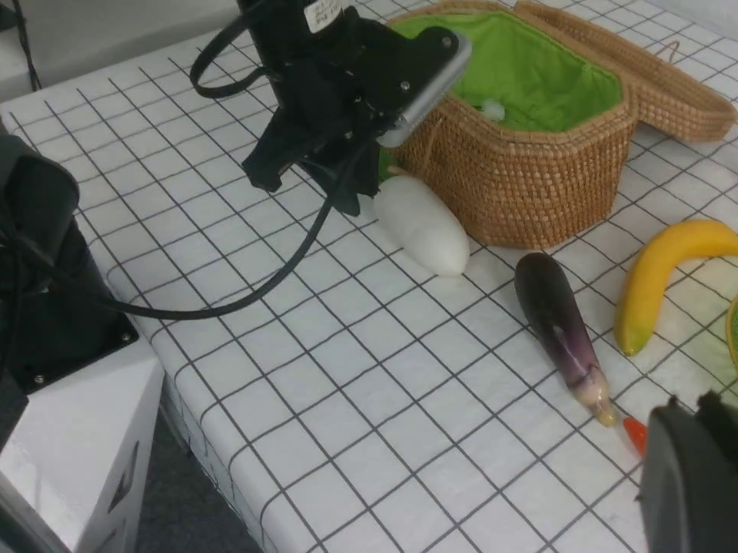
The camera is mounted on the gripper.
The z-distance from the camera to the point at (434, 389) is 54.2 cm.
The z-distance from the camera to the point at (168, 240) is 68.1 cm.
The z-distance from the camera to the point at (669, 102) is 64.2 cm.
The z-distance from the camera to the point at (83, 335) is 56.5 cm.
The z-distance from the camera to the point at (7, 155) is 51.9 cm.
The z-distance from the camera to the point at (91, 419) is 56.9 cm.
